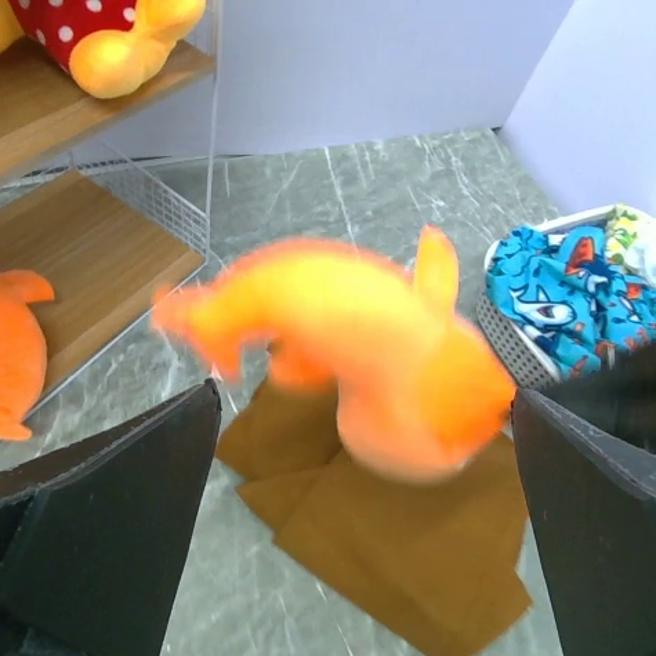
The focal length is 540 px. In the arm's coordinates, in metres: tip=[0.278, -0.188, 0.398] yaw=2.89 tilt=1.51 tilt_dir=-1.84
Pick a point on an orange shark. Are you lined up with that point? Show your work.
Orange shark: at (362, 325)
Going straight down, the gripper lands at: (236, 609)
Offset right in the image ≈ 0.019 m
Offset up in the image ≈ 0.087 m
Image right, in the arm's axes = (cos(yaw), sin(yaw)) = (cos(2.89), sin(2.89)) = (-0.969, 0.249)
Image up, in the arm's axes = (-sin(yaw), cos(yaw)) = (-0.249, -0.969)
Move = offset right * image right + offset up * image up = 0.019 * (-0.969, 0.249) + 0.087 * (-0.249, -0.969) = (-0.040, -0.080) m
Goal = tip + move = (0.278, -0.188) + (-0.040, -0.080) = (0.238, -0.268) m
Distance to move = sqrt((-0.040)^2 + (-0.080)^2) = 0.089 m
Lined up (within 0.02 m)? 0.089 >= 0.02, so no
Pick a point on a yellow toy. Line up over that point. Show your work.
Yellow toy: at (113, 44)
Going straight down, the gripper lands at: (236, 609)
Offset right in the image ≈ -0.142 m
Offset up in the image ≈ 0.245 m
Image right, in the arm's axes = (cos(yaw), sin(yaw)) = (cos(2.89), sin(2.89)) = (-0.969, 0.249)
Image up, in the arm's axes = (-sin(yaw), cos(yaw)) = (-0.249, -0.969)
Move = offset right * image right + offset up * image up = -0.142 * (-0.969, 0.249) + 0.245 * (-0.249, -0.969) = (0.077, -0.273) m
Goal = tip + move = (0.278, -0.188) + (0.077, -0.273) = (0.355, -0.461) m
Distance to move = sqrt(0.077^2 + (-0.273)^2) = 0.284 m
Lined up already (within 0.02 m)? 0.284 >= 0.02, so no
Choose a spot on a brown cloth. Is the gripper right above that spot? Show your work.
Brown cloth: at (420, 555)
Going straight down, the gripper lands at: (236, 609)
Offset right in the image ≈ 0.141 m
Offset up in the image ≈ 0.042 m
Image right, in the arm's axes = (cos(yaw), sin(yaw)) = (cos(2.89), sin(2.89)) = (-0.969, 0.249)
Image up, in the arm's axes = (-sin(yaw), cos(yaw)) = (-0.249, -0.969)
Move = offset right * image right + offset up * image up = 0.141 * (-0.969, 0.249) + 0.042 * (-0.249, -0.969) = (-0.147, -0.006) m
Goal = tip + move = (0.278, -0.188) + (-0.147, -0.006) = (0.131, -0.194) m
Distance to move = sqrt((-0.147)^2 + (-0.006)^2) = 0.147 m
Lined up (within 0.02 m)? 0.147 >= 0.02, so no
